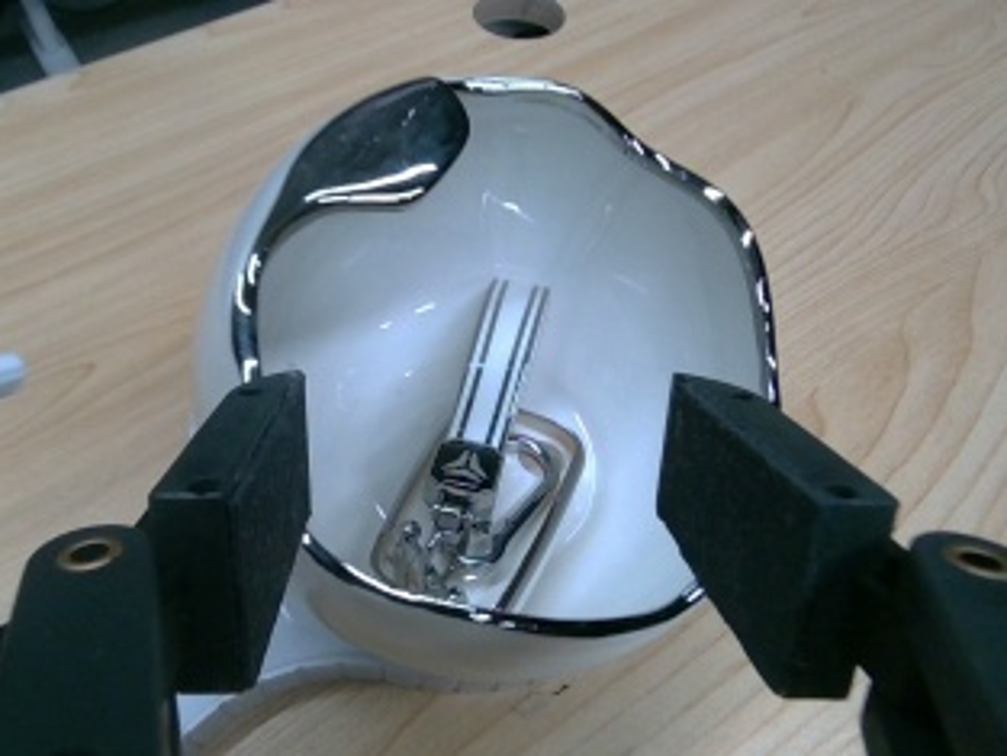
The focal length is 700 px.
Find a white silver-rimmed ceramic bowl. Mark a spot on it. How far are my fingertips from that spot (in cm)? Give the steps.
Where the fingertips would meet: pixel (478, 433), depth ≈ 11.4 cm
White silver-rimmed ceramic bowl: pixel (487, 265), depth ≈ 19.8 cm
Forward = object depth - fingertip depth = 19.8 - 11.4 = 8.4 cm
Right of the fingertips ≈ 1.0 cm
Down from the fingertips ≈ -4.2 cm
Distance = √(forward² + right² + down²) = √(8.4² + 1.0² + (-4.2)²) = 9.4 cm
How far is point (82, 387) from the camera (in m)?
0.241
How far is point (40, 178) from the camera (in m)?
0.297
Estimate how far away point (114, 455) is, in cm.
22.7
